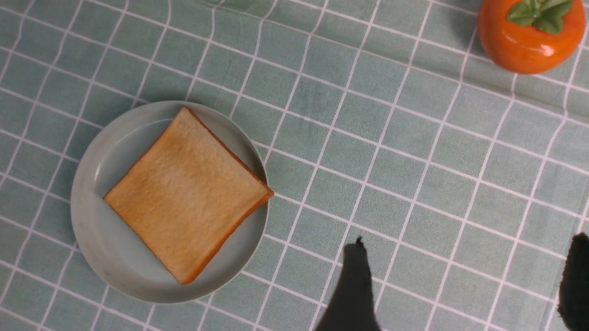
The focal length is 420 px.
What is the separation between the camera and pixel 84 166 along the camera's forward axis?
1.299 feet

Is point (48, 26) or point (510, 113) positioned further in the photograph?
point (48, 26)

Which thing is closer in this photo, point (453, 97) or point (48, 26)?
point (453, 97)

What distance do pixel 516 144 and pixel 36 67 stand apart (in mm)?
479

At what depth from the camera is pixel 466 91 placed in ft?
1.25

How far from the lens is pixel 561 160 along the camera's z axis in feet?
1.25

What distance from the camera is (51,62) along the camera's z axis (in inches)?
16.94

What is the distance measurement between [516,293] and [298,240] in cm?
19.8

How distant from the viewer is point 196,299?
38.9 centimetres

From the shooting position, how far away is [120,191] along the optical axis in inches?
14.89

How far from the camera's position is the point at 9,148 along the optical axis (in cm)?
42.3

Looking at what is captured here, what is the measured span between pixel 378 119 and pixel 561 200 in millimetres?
178

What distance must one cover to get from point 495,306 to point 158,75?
1.263 ft

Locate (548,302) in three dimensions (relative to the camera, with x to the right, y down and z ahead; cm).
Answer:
(21.5, 11.3, 36.7)

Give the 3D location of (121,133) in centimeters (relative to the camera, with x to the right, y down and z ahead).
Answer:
(-17.5, -3.9, 40.3)

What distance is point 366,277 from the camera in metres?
0.10

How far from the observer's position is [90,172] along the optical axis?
40.2 centimetres

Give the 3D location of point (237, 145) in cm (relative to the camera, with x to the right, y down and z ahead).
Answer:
(-6.2, -2.7, 39.5)

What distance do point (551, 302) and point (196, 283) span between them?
1.035ft

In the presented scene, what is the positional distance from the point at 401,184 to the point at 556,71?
180mm
